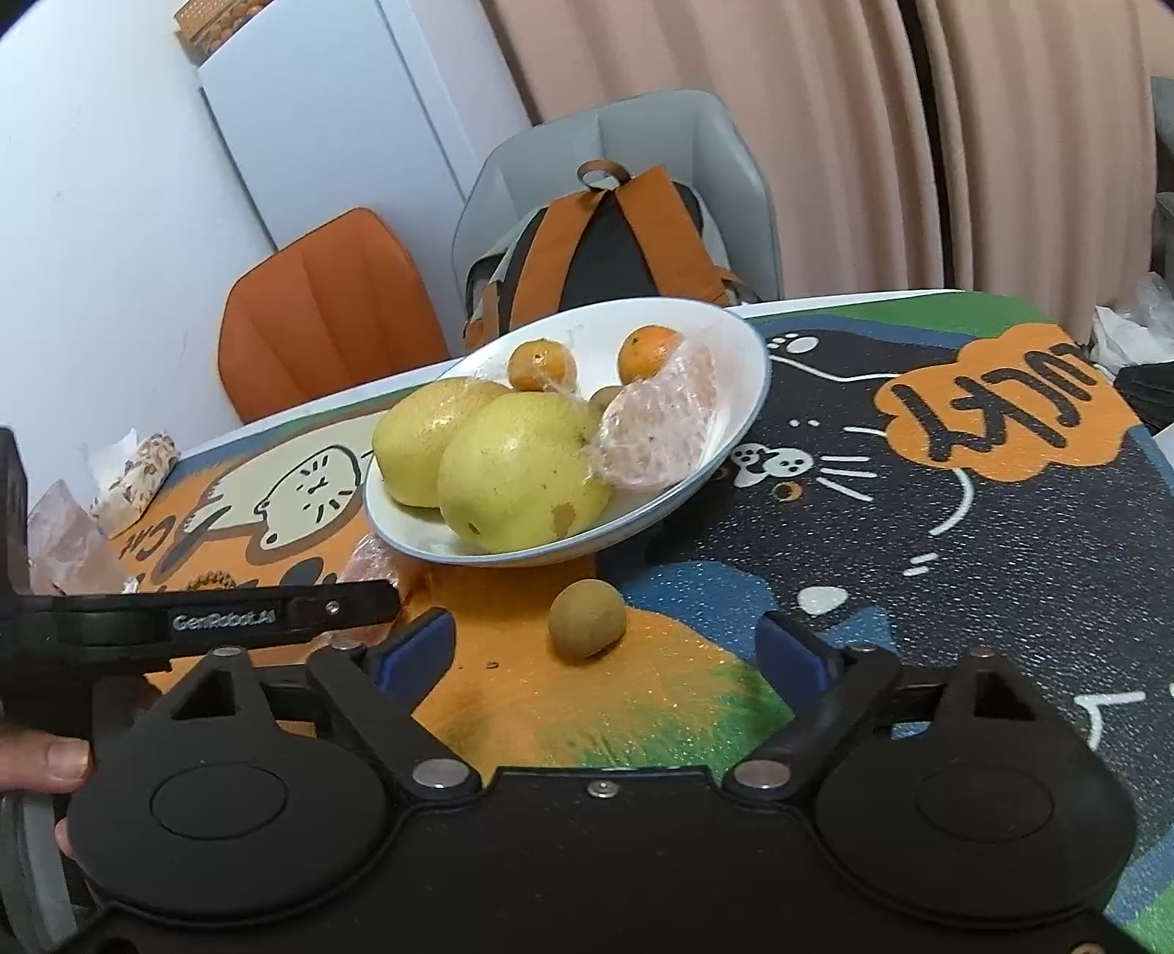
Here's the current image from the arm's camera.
| width across the small brown fruit | 3.0 cm. |
| the plate z distance from camera | 22.8 cm. |
| the small brown fruit distance to camera | 18.1 cm. |
